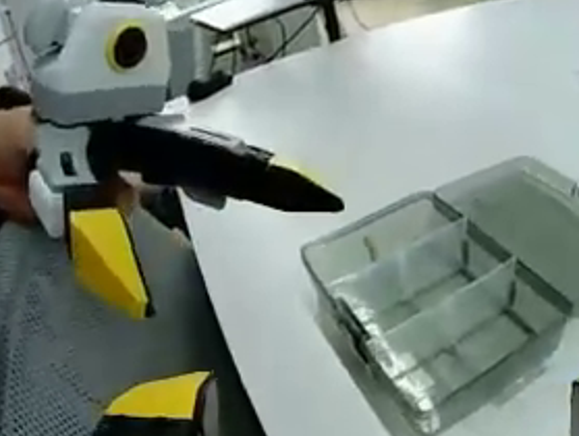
Query: Could you check which is nearer to the camera, pixel (434, 94) or pixel (100, 364)?
A. pixel (434, 94)
B. pixel (100, 364)
Result: B. pixel (100, 364)
Query: Could you check which is nearer to the camera, pixel (243, 86) or pixel (19, 146)?
A. pixel (19, 146)
B. pixel (243, 86)
Result: A. pixel (19, 146)
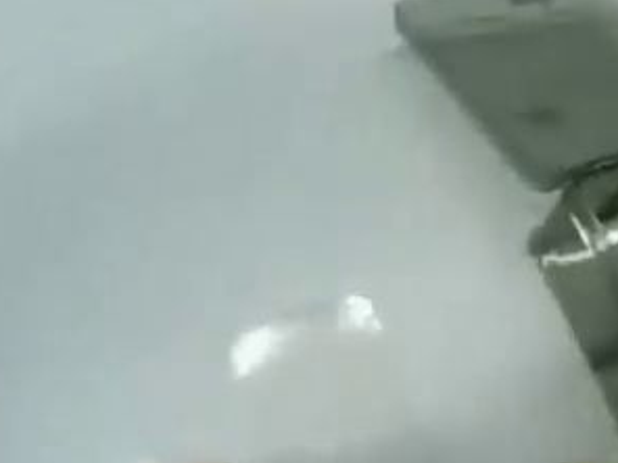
Query: Could you check which is nearer to the camera, pixel (324, 313) or pixel (203, 122)?
A. pixel (203, 122)
B. pixel (324, 313)
Result: B. pixel (324, 313)
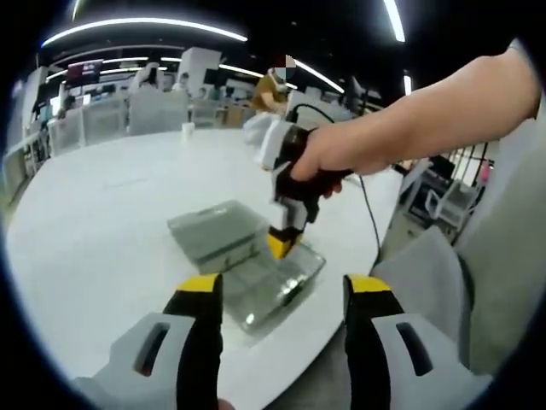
Query: Could you check which is nearer to the camera, pixel (299, 229) or pixel (320, 89)?
A. pixel (299, 229)
B. pixel (320, 89)
Result: A. pixel (299, 229)
